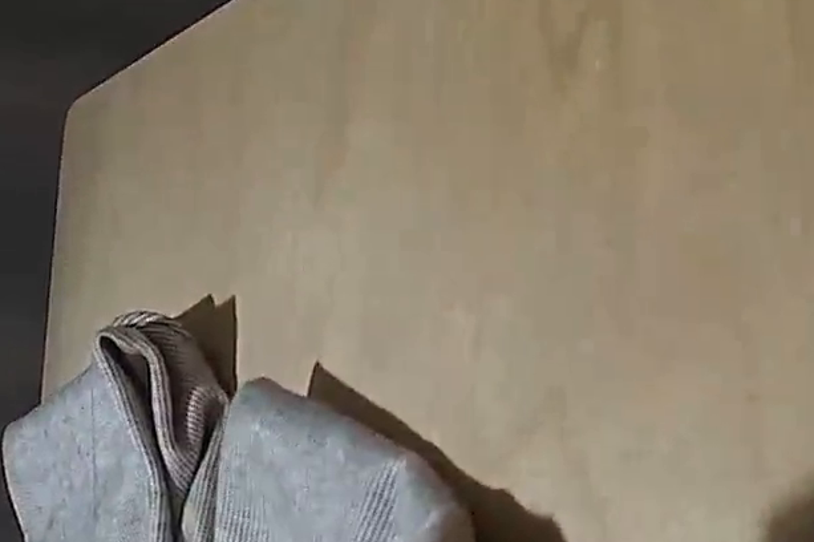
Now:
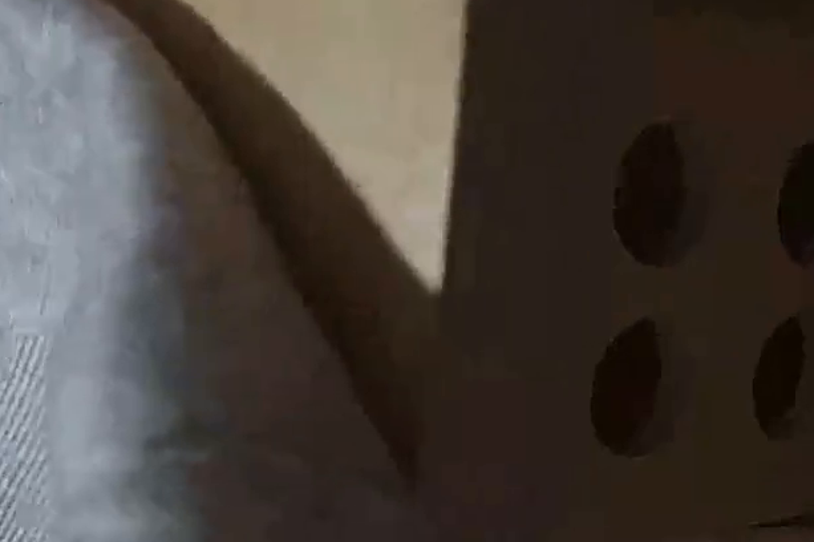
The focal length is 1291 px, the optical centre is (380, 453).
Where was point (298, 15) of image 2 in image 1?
out of view
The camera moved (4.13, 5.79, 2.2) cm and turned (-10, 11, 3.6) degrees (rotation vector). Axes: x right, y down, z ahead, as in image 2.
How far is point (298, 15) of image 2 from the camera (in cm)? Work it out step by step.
Match in image 1: out of view, so can't triangulate
Estimated depth ≈ 11.2 cm
